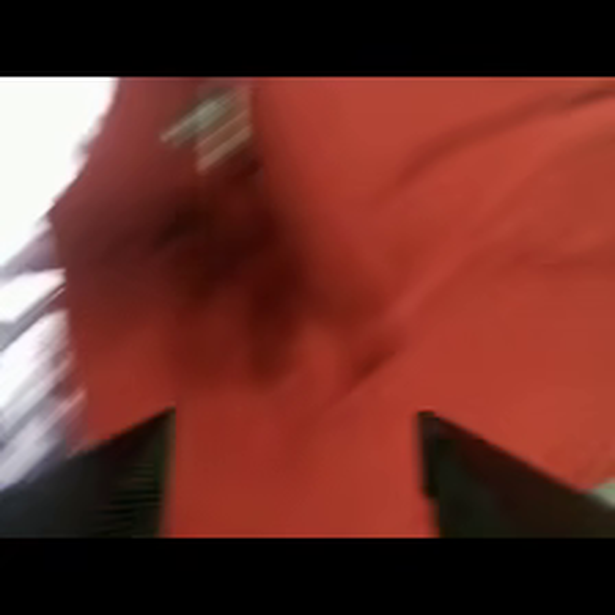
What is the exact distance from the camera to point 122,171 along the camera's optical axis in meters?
0.27

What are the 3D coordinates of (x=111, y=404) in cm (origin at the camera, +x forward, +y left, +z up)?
(28.9, 7.7, -3.8)

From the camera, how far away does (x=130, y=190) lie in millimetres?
269

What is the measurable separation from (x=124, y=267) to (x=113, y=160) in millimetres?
44

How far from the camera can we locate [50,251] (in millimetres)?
262

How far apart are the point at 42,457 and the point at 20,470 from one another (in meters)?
0.01

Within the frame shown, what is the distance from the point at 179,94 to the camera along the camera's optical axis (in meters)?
0.27

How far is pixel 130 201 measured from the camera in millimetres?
270

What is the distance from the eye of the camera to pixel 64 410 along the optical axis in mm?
283

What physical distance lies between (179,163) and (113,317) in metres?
0.07

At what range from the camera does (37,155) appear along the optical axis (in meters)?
0.25

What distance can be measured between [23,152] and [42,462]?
0.13m

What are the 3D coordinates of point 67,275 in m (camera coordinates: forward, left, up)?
(0.268, 0.090, 0.017)

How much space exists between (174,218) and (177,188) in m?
0.01

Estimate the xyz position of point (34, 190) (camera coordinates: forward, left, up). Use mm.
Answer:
(254, 97, 49)

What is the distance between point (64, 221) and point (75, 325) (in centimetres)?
4.4

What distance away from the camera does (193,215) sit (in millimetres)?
283

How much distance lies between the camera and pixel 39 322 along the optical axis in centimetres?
26.9
